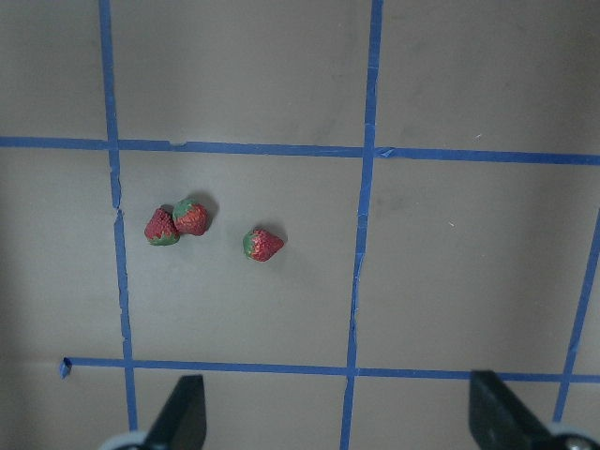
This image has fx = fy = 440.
the spot at (379, 253) depth value:
0.437 metres
range to the spot at (570, 87):
0.394 metres
the spot at (92, 183) depth:
0.422 metres
more distant of the spot at (193, 367) / the spot at (321, 130):
The spot at (193, 367)
